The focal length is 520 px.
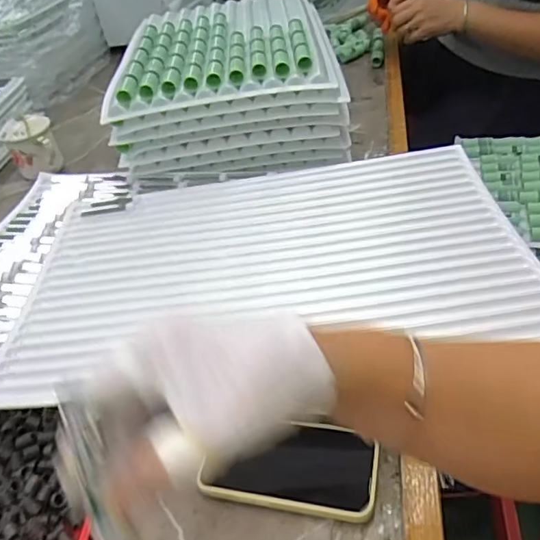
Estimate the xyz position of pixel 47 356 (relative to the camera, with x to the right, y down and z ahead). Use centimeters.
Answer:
(-19.8, 7.6, 47.0)

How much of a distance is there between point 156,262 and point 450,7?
2.497ft

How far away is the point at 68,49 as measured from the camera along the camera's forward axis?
1.16m

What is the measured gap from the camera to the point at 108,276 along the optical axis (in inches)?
21.66

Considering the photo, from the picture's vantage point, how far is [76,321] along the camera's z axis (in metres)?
0.50

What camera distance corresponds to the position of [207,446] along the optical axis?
0.682 feet

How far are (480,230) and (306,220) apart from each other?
18.3cm

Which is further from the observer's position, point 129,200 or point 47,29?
point 47,29

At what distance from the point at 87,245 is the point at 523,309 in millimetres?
456

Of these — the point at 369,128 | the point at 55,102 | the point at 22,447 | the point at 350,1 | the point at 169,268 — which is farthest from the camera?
the point at 350,1

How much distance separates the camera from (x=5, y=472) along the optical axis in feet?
1.48

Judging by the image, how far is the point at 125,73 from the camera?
0.69 meters

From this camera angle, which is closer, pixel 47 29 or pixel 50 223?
pixel 50 223

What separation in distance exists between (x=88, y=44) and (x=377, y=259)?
1.08 m

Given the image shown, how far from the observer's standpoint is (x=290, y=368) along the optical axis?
22.8 centimetres

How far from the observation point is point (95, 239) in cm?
60.4

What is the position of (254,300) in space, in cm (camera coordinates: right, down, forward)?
(-1.4, 2.9, 49.3)

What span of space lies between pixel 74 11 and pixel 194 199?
0.78 m

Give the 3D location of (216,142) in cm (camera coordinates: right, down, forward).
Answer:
(-7.2, -17.1, 69.5)

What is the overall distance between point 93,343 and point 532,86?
1.00 metres

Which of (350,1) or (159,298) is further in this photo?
(350,1)

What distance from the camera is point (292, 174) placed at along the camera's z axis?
64.5 centimetres

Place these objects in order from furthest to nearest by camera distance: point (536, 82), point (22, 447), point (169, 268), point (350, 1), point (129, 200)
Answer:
point (350, 1) → point (536, 82) → point (129, 200) → point (169, 268) → point (22, 447)
